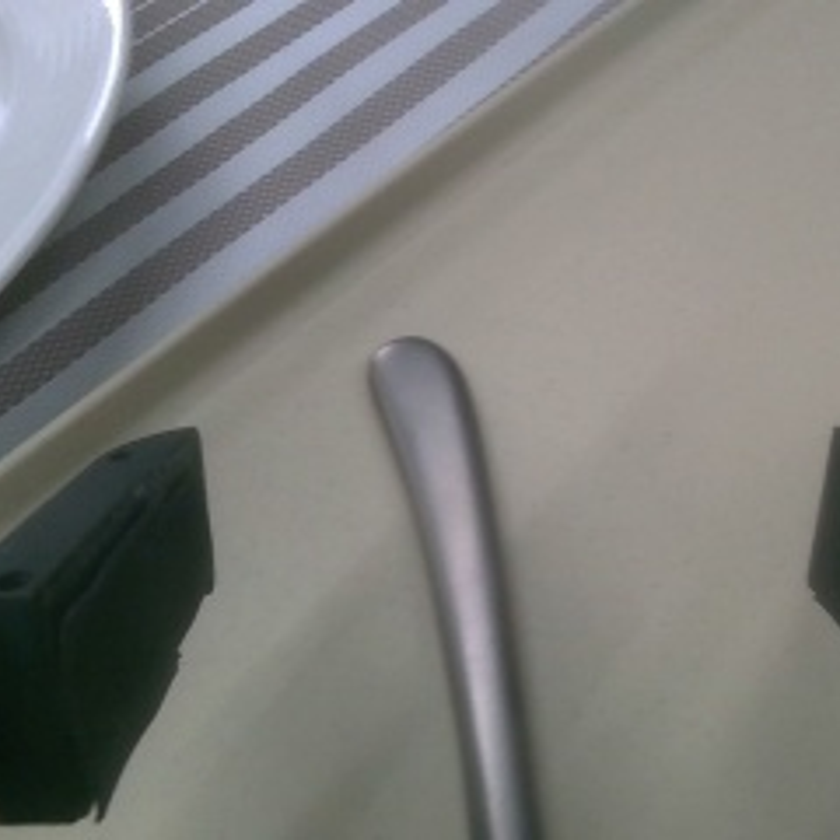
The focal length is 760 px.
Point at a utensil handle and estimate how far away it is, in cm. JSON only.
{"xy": [453, 579], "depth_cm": 13.7}
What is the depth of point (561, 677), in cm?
13.0
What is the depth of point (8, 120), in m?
0.17
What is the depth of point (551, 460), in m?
0.15
